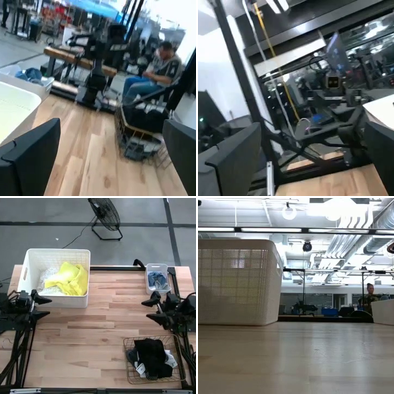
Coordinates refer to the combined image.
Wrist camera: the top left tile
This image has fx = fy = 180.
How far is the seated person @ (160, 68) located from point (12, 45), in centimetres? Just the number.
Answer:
394.7
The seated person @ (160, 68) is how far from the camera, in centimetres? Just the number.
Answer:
268.6
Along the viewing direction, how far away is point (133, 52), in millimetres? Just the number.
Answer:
550
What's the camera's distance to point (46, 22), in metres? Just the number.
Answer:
4.883
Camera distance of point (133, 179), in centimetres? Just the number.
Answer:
49.4
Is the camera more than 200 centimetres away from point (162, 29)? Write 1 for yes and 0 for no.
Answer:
1
